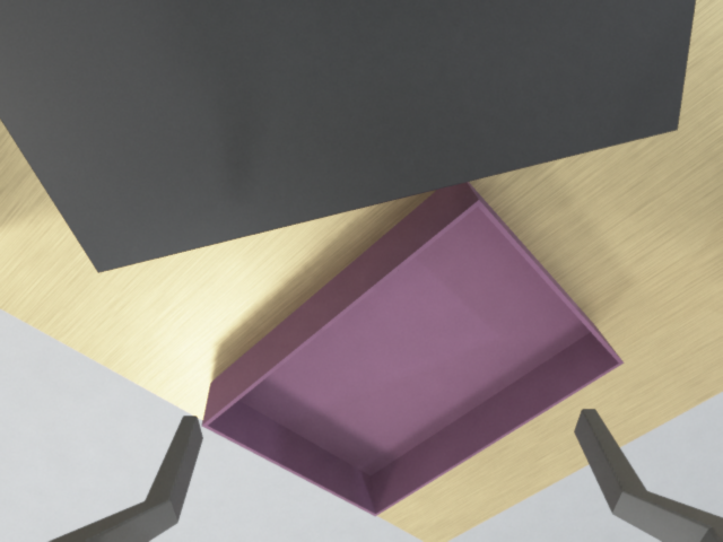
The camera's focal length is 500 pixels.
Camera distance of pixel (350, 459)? 32.1 cm
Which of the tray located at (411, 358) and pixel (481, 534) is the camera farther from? pixel (481, 534)
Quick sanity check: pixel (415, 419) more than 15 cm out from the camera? yes
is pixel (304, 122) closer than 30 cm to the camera yes
